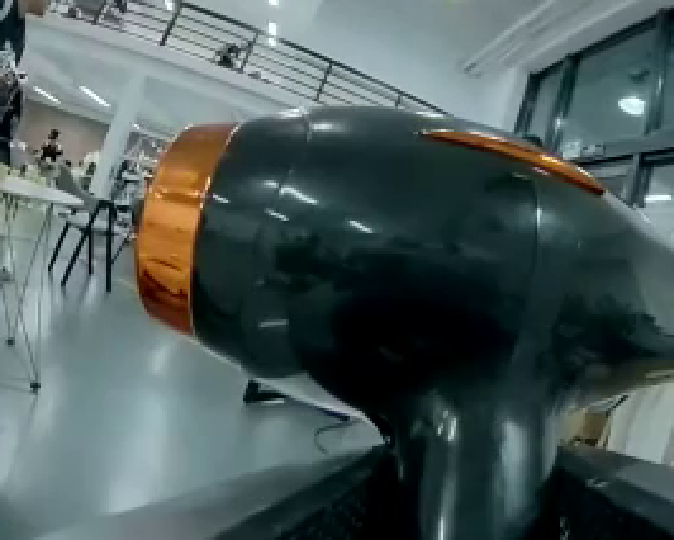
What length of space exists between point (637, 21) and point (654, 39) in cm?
43.2

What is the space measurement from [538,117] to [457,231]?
6.073m

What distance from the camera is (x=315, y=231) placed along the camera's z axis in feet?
0.297

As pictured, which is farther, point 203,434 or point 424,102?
point 424,102

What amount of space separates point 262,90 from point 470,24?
12.002 ft

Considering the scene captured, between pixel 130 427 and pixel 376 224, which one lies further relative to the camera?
pixel 130 427

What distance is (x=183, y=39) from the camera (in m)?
5.309

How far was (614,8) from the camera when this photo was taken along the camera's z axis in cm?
311.7

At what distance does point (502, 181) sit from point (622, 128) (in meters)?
4.676

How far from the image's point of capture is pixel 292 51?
20.144 ft

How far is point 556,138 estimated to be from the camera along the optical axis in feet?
14.369

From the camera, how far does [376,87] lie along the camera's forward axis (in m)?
6.165

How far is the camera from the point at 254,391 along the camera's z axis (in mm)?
1735

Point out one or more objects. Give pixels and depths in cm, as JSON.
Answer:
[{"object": "dryer", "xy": [426, 262], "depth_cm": 8.5}]

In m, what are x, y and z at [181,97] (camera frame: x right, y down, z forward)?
(-2.498, -2.574, 5.745)

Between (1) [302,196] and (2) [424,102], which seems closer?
(1) [302,196]

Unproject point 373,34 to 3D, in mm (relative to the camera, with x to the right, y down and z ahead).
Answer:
(428, -4065, 6029)

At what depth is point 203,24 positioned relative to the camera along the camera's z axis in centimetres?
556.9
